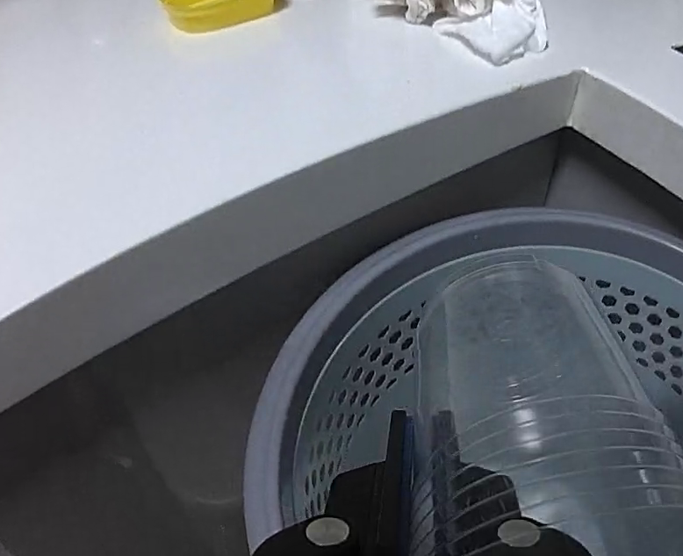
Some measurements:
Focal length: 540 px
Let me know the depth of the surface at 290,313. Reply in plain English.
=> About 24.5 cm.
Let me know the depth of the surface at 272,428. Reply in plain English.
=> About 19.7 cm.
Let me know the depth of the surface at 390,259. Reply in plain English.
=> About 24.6 cm.
